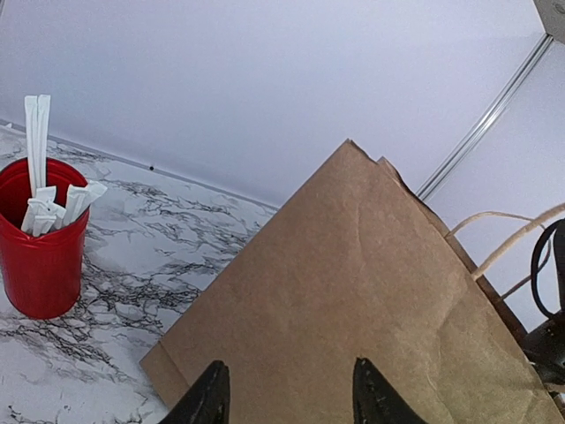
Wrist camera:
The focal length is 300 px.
estimated depth of pixel <372, 229>: 0.149 m.
pixel <190, 265> camera distance: 0.461 m.
distance camera to pixel <213, 406>: 0.073 m.
3D dist pixel <276, 104> to pixel <358, 221>: 0.512 m.
front-most of pixel <358, 221>, pixel <131, 376>: Pixel <358, 221>.
